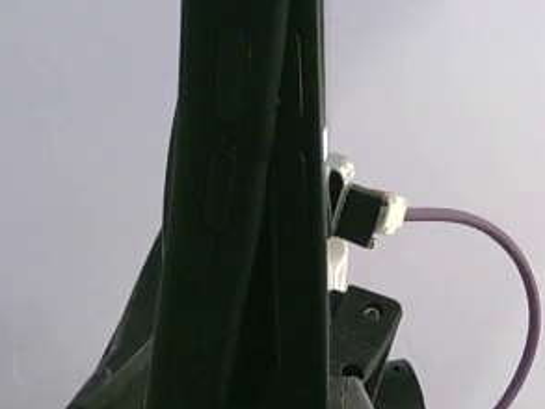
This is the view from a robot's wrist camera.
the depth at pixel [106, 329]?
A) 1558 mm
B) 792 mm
B
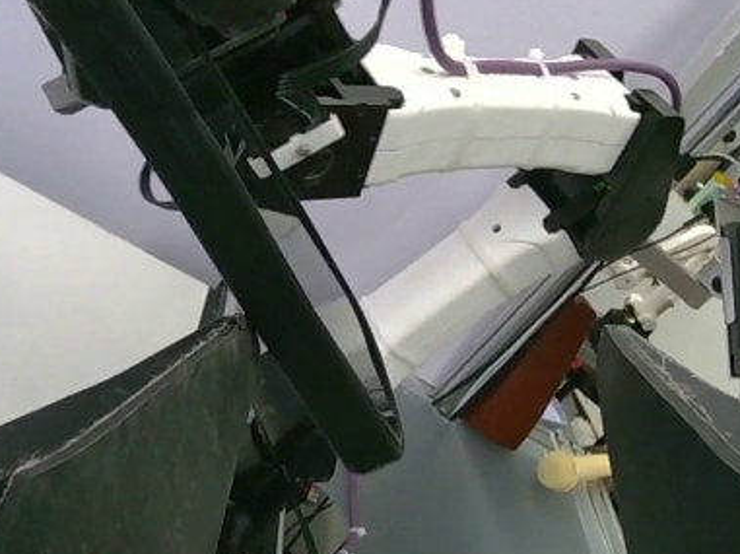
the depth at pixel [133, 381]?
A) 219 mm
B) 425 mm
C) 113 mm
C
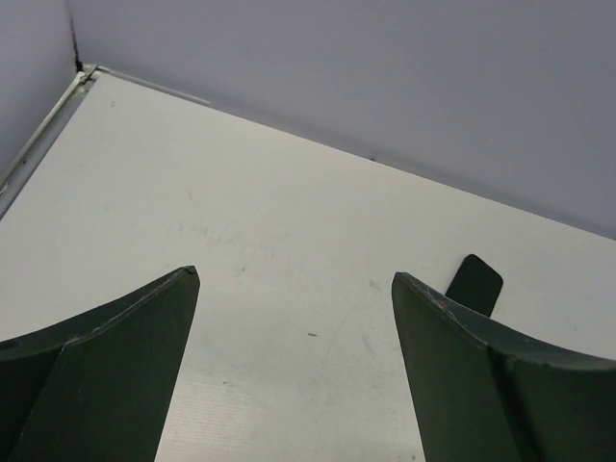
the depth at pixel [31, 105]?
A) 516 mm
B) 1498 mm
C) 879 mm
A
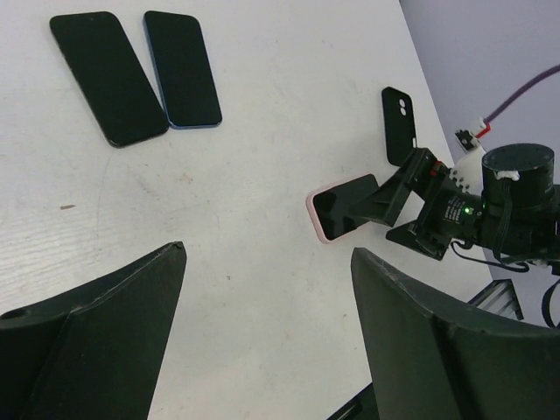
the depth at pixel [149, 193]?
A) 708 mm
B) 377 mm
B
